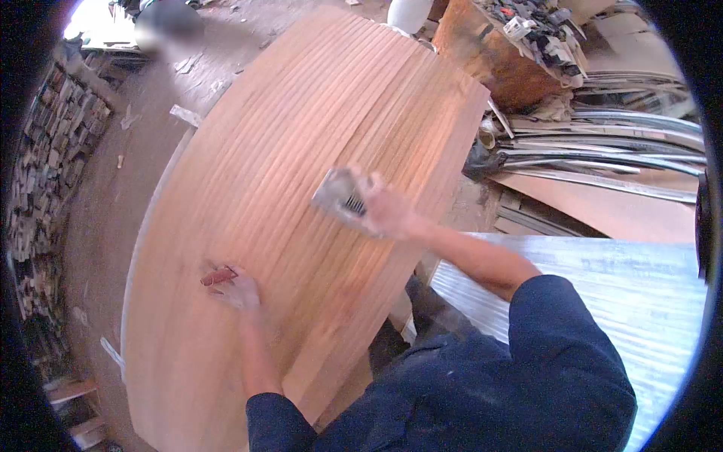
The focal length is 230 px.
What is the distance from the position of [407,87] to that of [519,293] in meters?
0.627

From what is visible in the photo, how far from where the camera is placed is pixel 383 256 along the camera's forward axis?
1.864 ft

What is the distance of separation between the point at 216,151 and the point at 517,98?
1.667 m

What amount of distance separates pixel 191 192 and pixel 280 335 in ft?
1.466

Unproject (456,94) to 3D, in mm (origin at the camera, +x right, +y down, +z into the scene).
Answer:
(317, -446, 640)

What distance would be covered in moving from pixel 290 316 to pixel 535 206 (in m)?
1.550

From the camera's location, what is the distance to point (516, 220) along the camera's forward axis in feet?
4.274

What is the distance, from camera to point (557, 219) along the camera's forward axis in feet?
3.594

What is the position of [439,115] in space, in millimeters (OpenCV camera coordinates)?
(237, -339, 619)

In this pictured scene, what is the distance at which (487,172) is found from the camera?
133.0cm

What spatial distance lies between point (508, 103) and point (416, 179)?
48.06 inches

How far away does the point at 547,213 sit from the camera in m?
1.143

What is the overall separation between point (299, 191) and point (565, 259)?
2.946ft

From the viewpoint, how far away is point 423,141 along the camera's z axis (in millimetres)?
602

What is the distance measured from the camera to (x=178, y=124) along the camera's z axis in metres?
1.113

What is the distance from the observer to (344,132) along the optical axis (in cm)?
57.1

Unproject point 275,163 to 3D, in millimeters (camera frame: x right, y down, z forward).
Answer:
(-219, -161, 542)

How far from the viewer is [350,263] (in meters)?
0.558
